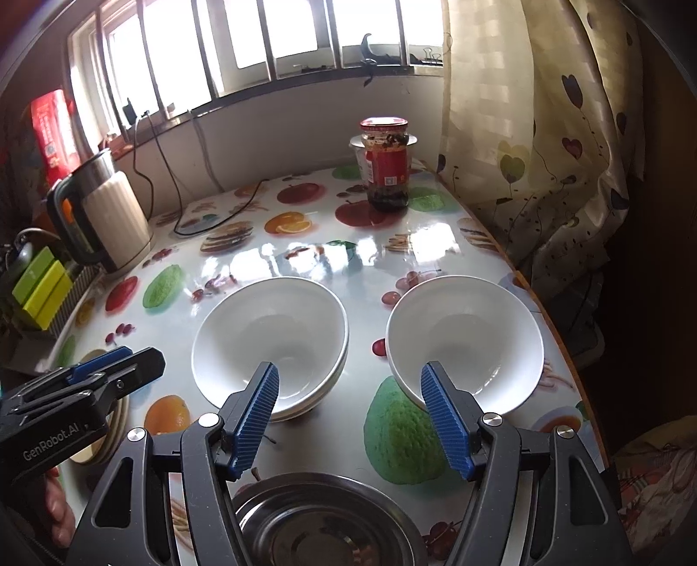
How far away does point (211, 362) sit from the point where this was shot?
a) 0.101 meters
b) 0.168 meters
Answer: b) 0.168 meters
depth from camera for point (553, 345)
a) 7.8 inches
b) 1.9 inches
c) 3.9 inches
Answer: a) 7.8 inches
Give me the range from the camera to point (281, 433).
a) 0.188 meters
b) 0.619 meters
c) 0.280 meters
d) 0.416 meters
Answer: a) 0.188 meters
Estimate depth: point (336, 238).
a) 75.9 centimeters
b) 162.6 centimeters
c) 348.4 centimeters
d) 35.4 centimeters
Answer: d) 35.4 centimeters
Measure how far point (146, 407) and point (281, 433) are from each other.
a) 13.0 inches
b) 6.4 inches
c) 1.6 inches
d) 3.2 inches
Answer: b) 6.4 inches
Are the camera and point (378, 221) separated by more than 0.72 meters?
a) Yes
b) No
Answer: b) No
